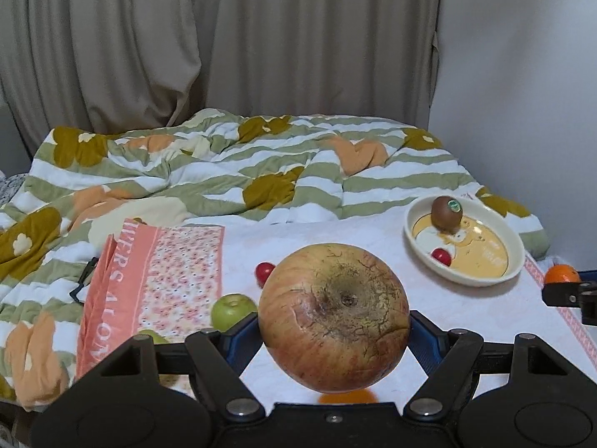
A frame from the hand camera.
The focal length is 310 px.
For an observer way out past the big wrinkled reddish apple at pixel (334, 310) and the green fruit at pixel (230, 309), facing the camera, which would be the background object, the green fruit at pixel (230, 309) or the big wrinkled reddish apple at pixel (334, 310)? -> the big wrinkled reddish apple
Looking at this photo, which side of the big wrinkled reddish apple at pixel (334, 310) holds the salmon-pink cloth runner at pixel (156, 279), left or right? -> left
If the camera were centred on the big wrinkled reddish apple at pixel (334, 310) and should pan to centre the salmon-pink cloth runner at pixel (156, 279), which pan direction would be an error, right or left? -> right
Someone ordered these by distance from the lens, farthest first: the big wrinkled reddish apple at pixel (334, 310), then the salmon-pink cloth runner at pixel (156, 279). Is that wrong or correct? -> wrong
